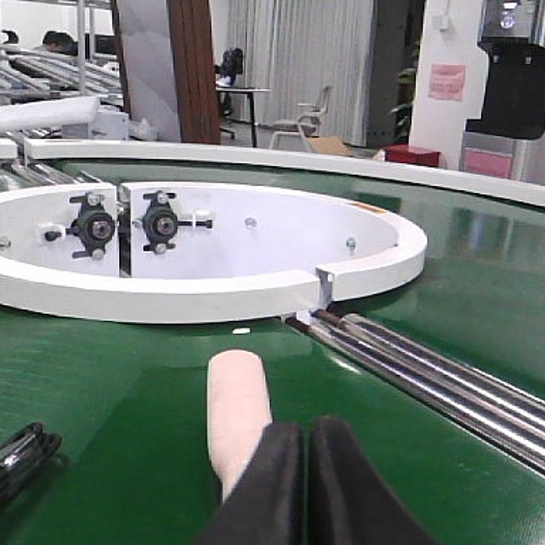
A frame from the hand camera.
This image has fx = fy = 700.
Prompt: Tell me the along-axis distance from the gripper's tips to the broom at (x=237, y=412). Use m. Leave out the unit.
Response: 0.256

Prompt: Is the gripper to the left of the broom at (x=237, y=412) in the image?
Response: no

